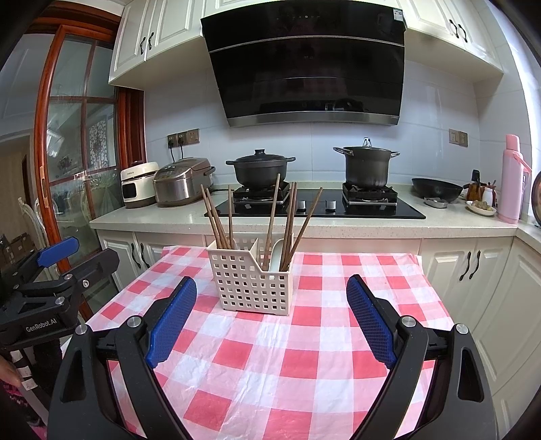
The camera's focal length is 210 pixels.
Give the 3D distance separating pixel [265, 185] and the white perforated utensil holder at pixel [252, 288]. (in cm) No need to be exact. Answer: around 54 centimetres
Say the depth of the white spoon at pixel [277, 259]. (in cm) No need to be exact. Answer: around 41 centimetres
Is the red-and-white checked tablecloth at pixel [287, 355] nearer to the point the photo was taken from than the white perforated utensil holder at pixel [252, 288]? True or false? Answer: true
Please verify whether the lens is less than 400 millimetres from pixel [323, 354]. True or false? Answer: true
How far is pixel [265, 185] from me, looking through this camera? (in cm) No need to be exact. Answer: around 84 centimetres
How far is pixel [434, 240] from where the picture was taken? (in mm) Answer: around 542 millimetres
